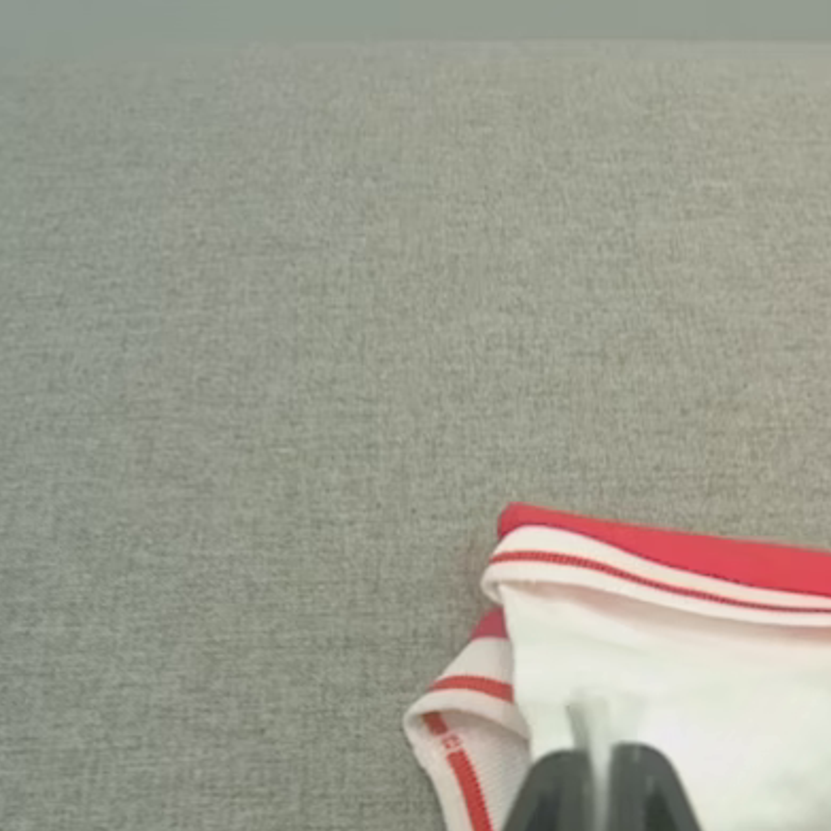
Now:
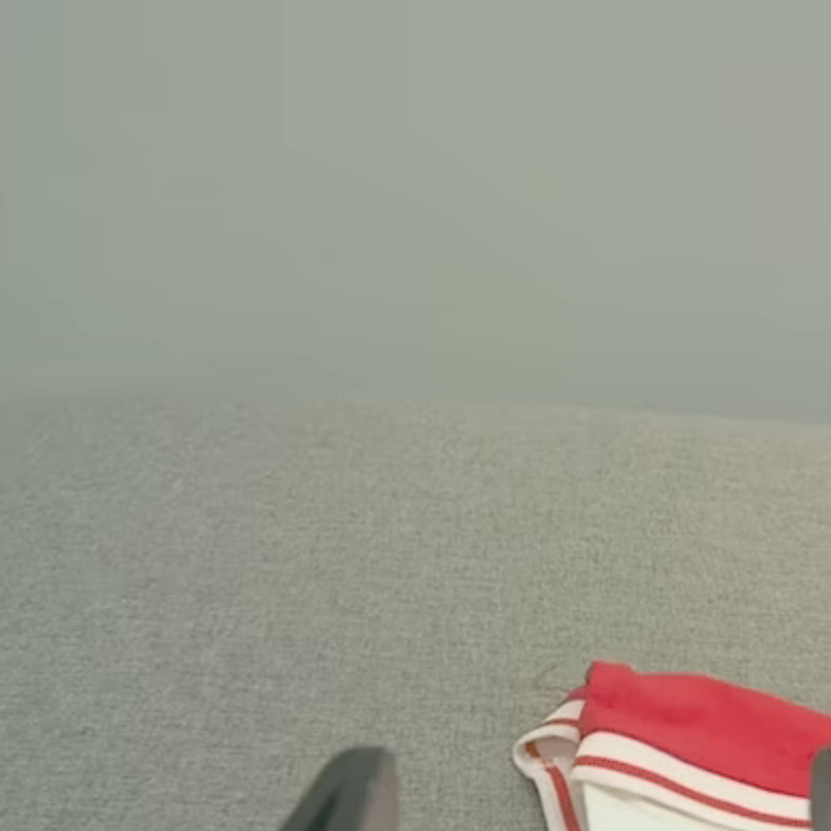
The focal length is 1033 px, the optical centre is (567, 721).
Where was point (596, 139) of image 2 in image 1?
out of view
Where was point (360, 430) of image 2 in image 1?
[189, 128]
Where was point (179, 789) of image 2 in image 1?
out of view
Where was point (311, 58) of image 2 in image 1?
out of view
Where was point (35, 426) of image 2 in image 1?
out of view
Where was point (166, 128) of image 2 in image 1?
out of view
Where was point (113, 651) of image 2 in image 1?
out of view
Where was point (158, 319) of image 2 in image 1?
out of view
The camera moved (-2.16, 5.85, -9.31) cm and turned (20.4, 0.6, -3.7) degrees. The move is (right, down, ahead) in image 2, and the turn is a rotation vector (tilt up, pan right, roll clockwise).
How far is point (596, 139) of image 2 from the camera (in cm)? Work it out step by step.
In image 1: out of view, so can't triangulate
Depth by eye ≈ 69.6 cm
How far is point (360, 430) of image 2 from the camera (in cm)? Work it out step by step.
In image 1: (189, 128)
Lens distortion: too large to triangulate
Depth by eye ≈ 45.5 cm
